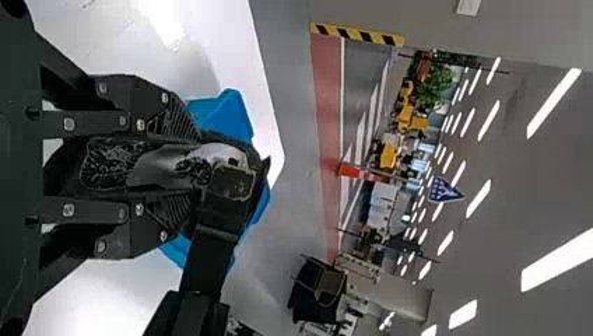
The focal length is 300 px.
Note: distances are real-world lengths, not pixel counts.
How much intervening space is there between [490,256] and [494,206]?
0.903 metres

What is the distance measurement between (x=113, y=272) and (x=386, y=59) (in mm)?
7267

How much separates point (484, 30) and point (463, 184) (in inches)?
235.18

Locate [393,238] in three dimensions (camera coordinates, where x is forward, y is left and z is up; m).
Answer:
(9.197, -2.948, -2.189)

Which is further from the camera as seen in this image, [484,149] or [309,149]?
[484,149]

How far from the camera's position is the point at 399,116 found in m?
9.785

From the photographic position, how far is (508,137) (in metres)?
5.353

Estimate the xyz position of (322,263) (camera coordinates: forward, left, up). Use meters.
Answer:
(4.799, -0.405, -1.541)

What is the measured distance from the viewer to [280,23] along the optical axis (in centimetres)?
220.6

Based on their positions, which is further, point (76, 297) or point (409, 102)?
point (409, 102)

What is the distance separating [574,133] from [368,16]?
2929 mm

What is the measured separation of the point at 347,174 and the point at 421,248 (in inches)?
188.40

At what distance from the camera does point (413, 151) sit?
34.550 feet

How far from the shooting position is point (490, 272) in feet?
14.480

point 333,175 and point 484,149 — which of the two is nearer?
point 333,175

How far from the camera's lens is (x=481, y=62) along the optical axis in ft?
25.483

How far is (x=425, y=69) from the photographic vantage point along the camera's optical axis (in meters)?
10.548

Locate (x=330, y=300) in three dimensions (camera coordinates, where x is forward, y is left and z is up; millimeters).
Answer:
(4425, -498, -1959)

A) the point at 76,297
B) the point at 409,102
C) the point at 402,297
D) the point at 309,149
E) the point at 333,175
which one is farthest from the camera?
the point at 409,102

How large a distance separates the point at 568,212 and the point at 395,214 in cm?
666.2

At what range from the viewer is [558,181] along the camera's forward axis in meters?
3.414

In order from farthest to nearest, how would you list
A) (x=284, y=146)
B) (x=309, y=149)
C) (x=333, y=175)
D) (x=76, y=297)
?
(x=333, y=175), (x=309, y=149), (x=284, y=146), (x=76, y=297)

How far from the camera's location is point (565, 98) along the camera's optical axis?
3810 mm
